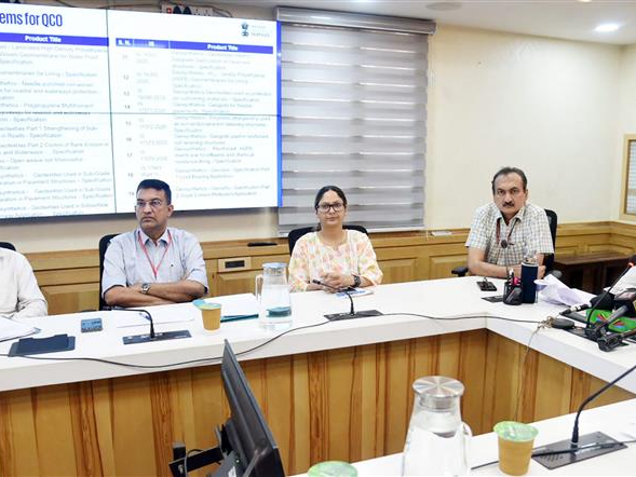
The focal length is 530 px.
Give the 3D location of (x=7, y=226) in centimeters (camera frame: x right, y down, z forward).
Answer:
(-182, -7, 319)

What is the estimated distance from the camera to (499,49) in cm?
413

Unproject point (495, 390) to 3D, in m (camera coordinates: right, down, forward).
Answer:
(0.71, 0.61, 2.09)

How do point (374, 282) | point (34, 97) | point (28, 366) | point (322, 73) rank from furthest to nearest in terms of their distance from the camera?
point (322, 73) > point (34, 97) > point (374, 282) > point (28, 366)

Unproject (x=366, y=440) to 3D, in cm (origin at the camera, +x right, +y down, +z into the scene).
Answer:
(18, 75, 195)

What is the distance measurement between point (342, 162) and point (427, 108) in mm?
797

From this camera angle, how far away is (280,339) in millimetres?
1759

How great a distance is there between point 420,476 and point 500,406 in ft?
4.09

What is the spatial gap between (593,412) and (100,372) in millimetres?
1347

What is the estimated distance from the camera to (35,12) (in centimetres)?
300

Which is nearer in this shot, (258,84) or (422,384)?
(422,384)

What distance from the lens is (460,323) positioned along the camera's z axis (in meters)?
2.00

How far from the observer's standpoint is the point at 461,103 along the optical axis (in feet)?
13.4

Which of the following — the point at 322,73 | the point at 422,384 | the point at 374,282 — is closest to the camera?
the point at 422,384

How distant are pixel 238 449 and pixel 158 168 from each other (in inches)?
107

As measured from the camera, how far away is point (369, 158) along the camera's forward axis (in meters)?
3.86

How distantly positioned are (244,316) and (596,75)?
13.4 ft

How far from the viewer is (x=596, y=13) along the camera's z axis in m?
3.50

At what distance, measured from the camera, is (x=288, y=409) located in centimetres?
183

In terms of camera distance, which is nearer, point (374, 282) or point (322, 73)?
point (374, 282)

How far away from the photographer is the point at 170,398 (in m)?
1.71

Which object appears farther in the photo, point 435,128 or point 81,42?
point 435,128

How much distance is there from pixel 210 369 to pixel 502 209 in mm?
1895
